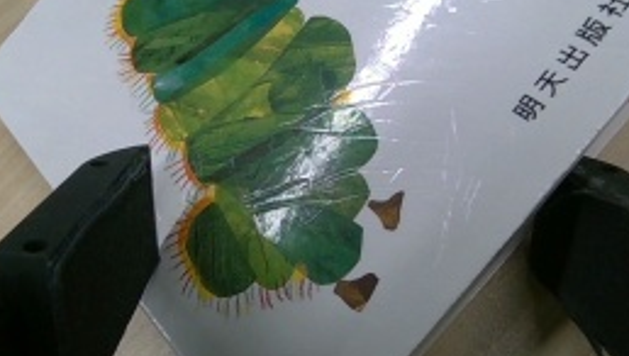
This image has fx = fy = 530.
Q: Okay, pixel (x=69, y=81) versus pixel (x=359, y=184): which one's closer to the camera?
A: pixel (x=359, y=184)
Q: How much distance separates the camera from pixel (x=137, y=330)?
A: about 11.6 cm
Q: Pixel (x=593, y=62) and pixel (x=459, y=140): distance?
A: about 2.1 cm
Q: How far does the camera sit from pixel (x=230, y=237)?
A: about 8.9 cm
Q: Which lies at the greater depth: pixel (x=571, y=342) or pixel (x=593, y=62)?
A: pixel (x=571, y=342)
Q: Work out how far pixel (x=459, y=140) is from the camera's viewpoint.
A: about 7.9 cm
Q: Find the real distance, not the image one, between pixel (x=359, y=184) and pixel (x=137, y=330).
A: about 6.5 cm
